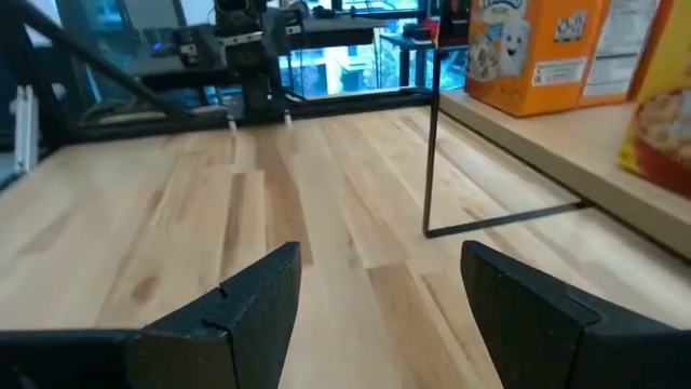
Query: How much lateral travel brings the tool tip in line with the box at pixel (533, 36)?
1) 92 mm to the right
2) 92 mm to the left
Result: 1
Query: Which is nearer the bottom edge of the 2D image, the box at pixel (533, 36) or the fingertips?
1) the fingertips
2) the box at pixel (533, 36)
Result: 1
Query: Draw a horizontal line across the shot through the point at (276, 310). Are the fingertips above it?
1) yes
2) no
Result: 1
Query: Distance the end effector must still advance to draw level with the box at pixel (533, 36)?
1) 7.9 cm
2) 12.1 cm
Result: 2
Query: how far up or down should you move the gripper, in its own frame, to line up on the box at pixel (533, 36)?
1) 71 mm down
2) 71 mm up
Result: 2
